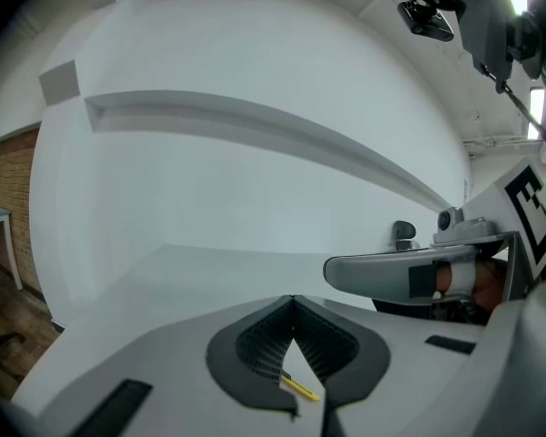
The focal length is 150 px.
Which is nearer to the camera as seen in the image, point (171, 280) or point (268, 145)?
point (171, 280)

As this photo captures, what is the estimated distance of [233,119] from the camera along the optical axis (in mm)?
703

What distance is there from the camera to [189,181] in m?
0.702

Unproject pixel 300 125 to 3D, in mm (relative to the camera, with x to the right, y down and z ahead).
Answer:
(133, -485, 705)

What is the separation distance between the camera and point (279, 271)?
2.014 feet

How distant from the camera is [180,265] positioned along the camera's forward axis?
1.746ft

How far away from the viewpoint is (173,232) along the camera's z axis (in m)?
0.714

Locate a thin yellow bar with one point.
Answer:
[300,388]

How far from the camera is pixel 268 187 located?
2.597 ft

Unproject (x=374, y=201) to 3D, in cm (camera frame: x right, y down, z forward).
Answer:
(74.4, -13.2, 96.0)

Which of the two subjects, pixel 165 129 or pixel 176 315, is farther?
pixel 165 129

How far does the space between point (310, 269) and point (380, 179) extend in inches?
34.61

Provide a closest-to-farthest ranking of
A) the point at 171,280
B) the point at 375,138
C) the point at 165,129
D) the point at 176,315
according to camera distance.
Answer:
the point at 176,315, the point at 171,280, the point at 165,129, the point at 375,138

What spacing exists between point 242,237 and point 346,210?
26.51 inches

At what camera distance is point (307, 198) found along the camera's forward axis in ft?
2.776

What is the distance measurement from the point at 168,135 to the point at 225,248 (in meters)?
0.656

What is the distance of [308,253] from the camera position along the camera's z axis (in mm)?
901

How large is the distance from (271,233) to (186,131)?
0.696 meters
